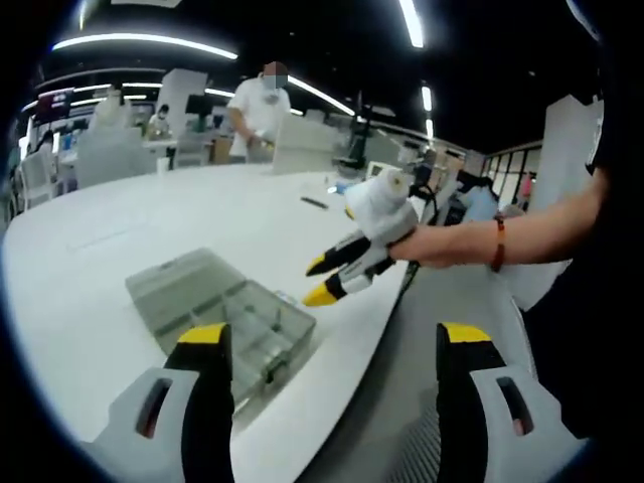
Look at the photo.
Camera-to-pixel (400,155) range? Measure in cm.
523.8
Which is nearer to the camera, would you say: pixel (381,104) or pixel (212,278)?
pixel (212,278)
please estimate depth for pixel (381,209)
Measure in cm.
21.9
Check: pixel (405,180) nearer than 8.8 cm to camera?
No
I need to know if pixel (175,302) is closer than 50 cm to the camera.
Yes
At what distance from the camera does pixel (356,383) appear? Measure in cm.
21.4
